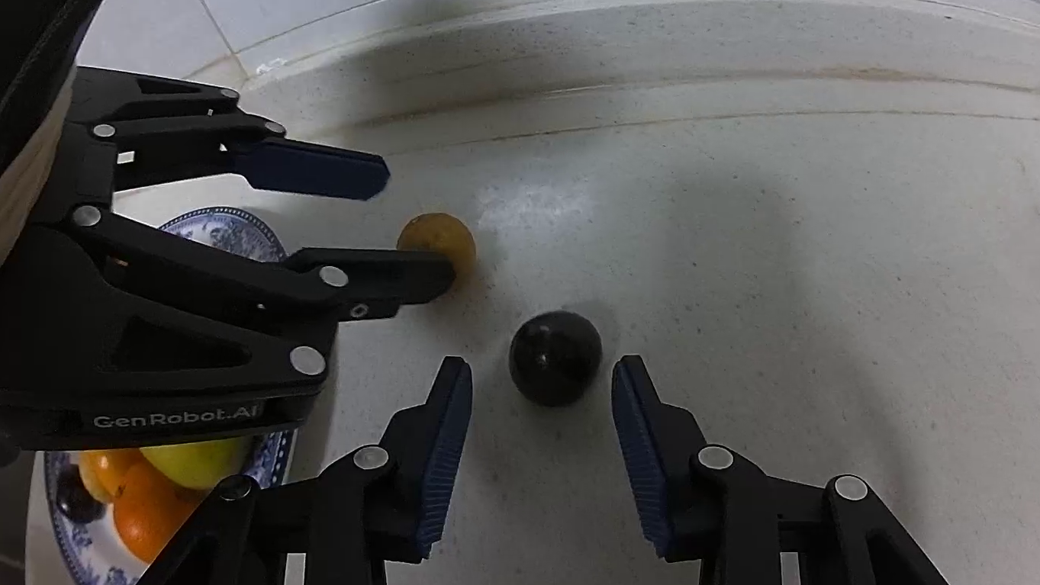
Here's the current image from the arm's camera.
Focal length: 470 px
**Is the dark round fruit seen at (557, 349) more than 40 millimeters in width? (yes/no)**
no

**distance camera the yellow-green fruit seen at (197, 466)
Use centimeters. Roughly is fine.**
11

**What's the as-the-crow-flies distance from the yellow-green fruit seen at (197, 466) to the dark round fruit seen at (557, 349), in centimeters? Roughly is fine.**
12

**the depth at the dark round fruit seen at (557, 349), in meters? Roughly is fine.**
0.12

